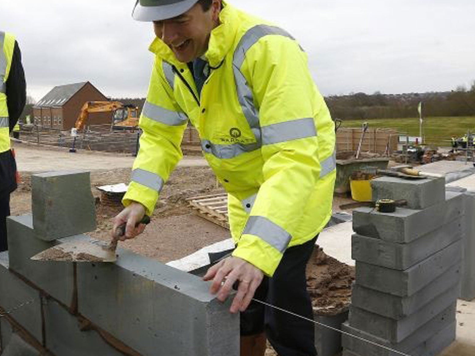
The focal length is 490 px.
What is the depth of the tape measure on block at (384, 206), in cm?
332.2
